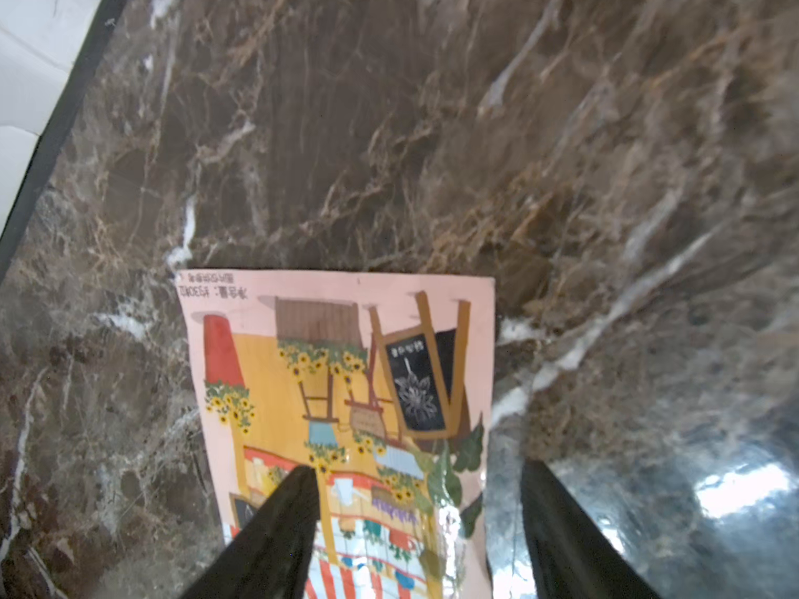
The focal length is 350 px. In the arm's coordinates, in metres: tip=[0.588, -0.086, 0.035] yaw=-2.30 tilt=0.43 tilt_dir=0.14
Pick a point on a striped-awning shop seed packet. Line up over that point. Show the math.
Striped-awning shop seed packet: pixel (344, 365)
Where the gripper would land: (434, 451)
Offset right in the picture: about -0.031 m
Offset up in the picture: about 0.022 m
Picture right, in the arm's axes = (cos(yaw), sin(yaw)) = (cos(-2.30), sin(-2.30)) = (-0.666, -0.746)
Picture up, in the arm's axes = (-sin(yaw), cos(yaw)) = (0.746, -0.666)
Move = offset right * picture right + offset up * picture up = -0.031 * (-0.666, -0.746) + 0.022 * (0.746, -0.666) = (0.037, 0.008) m
New position = tip + move = (0.588, -0.086) + (0.037, 0.008) = (0.625, -0.078) m
Distance to move = sqrt(0.037^2 + 0.008^2) = 0.038 m
Lined up before moving (within 0.02 m)? 0.038 >= 0.02, so no
